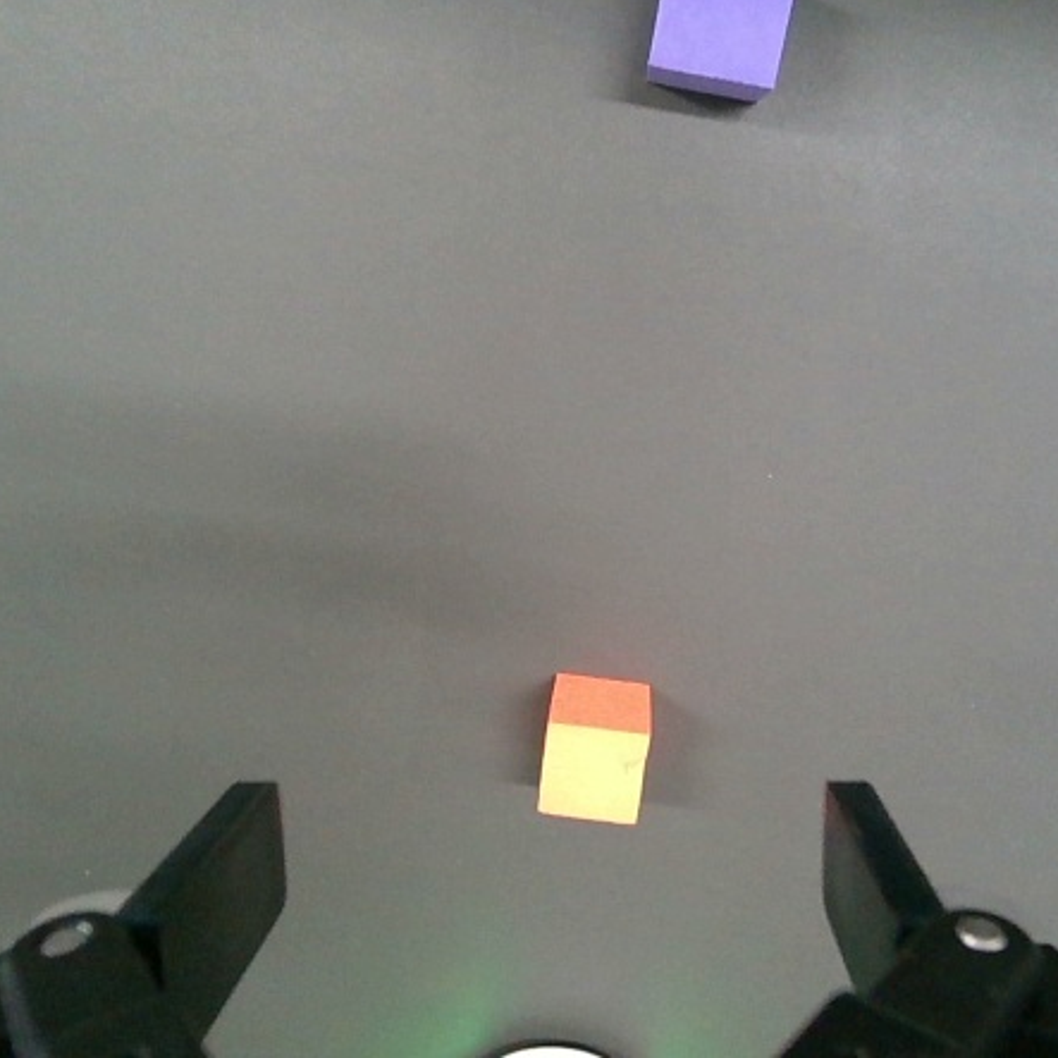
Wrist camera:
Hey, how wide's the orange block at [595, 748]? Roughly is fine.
63 millimeters
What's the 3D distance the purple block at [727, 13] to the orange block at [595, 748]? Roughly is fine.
394 millimeters
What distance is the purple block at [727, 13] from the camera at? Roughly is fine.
429 millimeters
